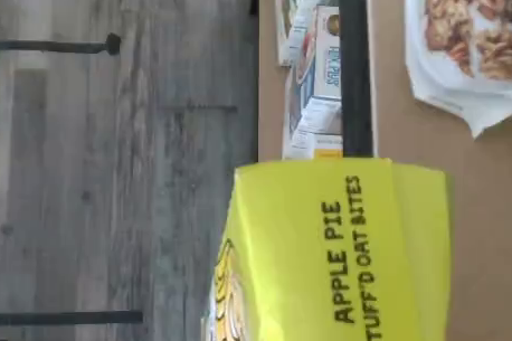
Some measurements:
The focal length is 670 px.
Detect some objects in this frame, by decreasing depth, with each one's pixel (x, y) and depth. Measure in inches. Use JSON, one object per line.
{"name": "white food box", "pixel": [309, 145], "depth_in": 36.8}
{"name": "white food box", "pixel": [313, 104], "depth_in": 32.6}

